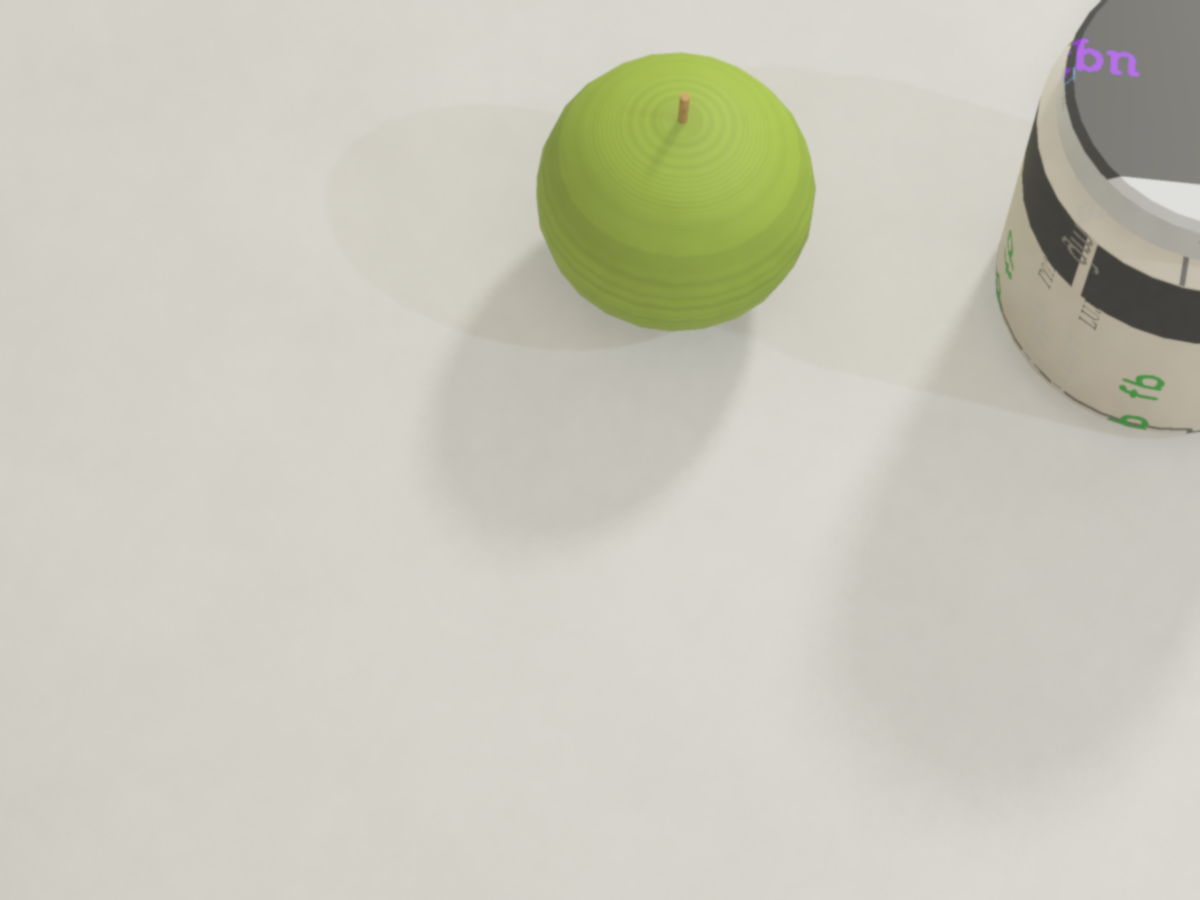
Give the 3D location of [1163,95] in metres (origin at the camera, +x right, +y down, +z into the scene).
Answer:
(0.134, -0.084, 0.713)

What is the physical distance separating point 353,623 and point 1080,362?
0.195m

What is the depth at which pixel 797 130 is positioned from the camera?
76.1 centimetres

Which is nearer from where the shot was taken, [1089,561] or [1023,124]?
[1089,561]

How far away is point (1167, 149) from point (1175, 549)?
0.113m

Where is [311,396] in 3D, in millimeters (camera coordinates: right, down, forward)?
(-75, -14, 777)

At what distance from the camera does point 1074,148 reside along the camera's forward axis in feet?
2.338

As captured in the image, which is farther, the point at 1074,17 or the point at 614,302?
the point at 1074,17

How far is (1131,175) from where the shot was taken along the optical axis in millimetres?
702

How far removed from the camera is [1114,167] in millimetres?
703

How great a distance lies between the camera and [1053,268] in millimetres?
742

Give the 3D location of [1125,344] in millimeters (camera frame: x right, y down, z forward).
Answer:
(130, -26, 742)

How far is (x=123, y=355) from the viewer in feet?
2.563

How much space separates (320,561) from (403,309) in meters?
0.076

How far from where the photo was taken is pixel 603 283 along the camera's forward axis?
29.60 inches

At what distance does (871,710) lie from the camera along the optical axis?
29.16 inches

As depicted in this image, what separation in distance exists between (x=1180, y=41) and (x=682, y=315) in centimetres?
14.0

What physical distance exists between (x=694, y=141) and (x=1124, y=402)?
13.0cm

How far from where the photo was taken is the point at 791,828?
0.726 metres

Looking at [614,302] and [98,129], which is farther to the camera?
[98,129]

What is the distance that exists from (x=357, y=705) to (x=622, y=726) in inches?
2.57
